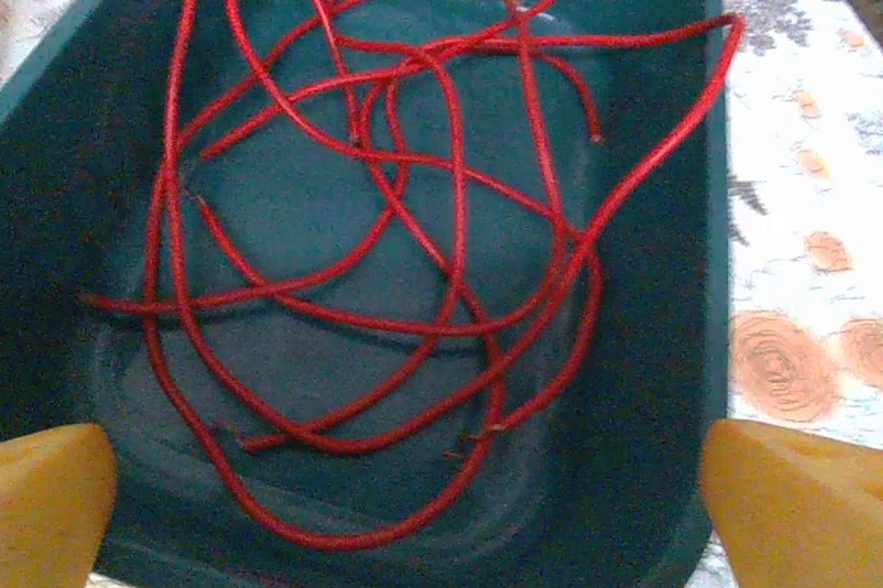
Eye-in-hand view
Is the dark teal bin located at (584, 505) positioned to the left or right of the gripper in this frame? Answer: right
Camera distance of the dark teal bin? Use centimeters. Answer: 14.3 cm
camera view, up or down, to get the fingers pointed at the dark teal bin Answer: down
